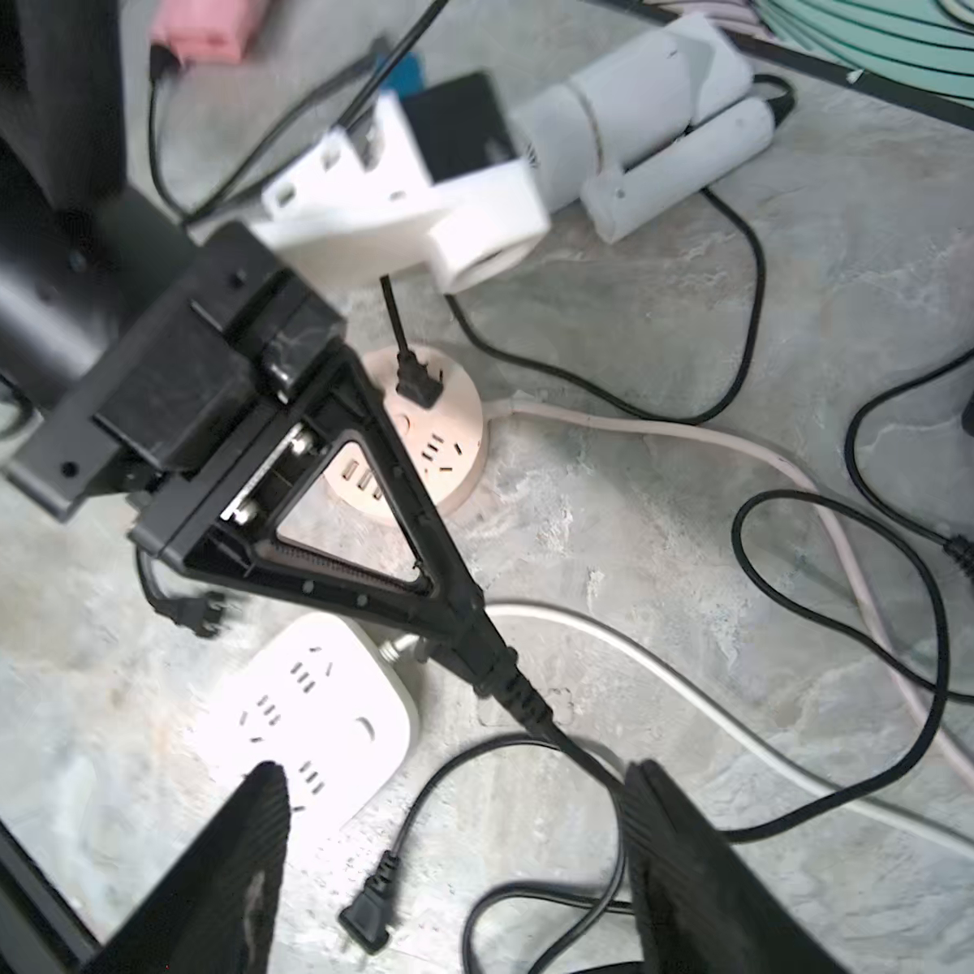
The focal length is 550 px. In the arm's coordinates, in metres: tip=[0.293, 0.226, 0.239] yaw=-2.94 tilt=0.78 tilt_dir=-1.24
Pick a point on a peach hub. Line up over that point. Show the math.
Peach hub: at (437, 455)
Going straight down, the gripper lands at: (495, 707)
Error right in the picture ≈ -0.032 m
Error up in the picture ≈ 0.135 m
Picture right, in the arm's axes = (cos(yaw), sin(yaw)) = (cos(-2.94), sin(-2.94)) = (-0.980, -0.200)
Picture up, in the arm's axes = (-sin(yaw), cos(yaw)) = (0.200, -0.980)
Move = error right × picture right + error up × picture up = -0.032 × (-0.980, -0.200) + 0.135 × (0.200, -0.980) = (0.058, -0.126) m
Target = tip + move = (0.293, 0.226) + (0.058, -0.126) = (0.351, 0.100) m
Distance to move = √(0.058² + (-0.126)²) = 0.139 m
Lined up before the move (within 0.02 m)? 0.139 ≥ 0.02, so no
